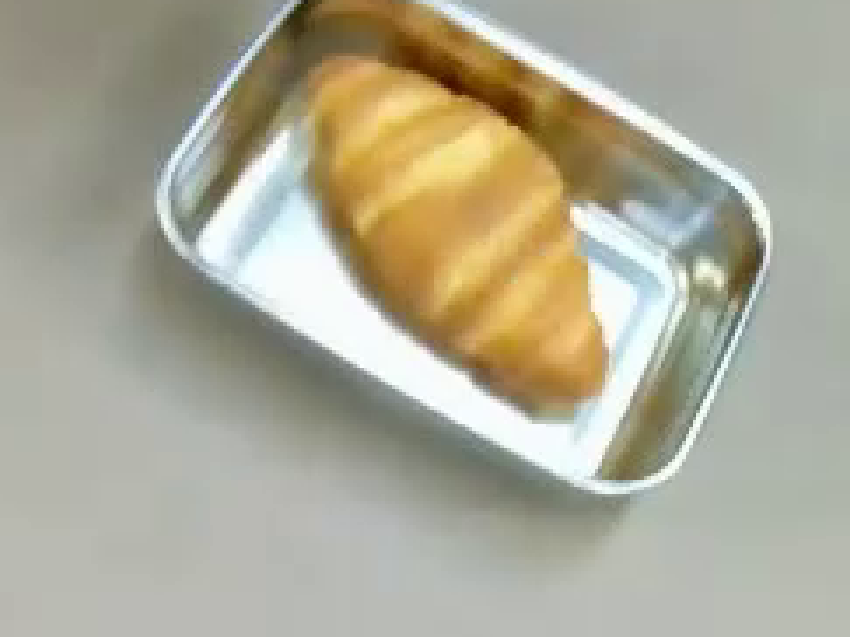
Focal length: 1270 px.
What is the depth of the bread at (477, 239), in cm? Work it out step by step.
Actual size ≈ 12.5 cm
Endpoints: (309, 113), (600, 331)
Apparent size = √((600 - 309)² + (331 - 113)²) = 364 px
Distance = focal length × actual size / apparent size = 1270 × 12.5 / 364 = 43.6 cm
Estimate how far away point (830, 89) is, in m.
0.529
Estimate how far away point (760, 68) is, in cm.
52.1
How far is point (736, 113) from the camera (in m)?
0.509
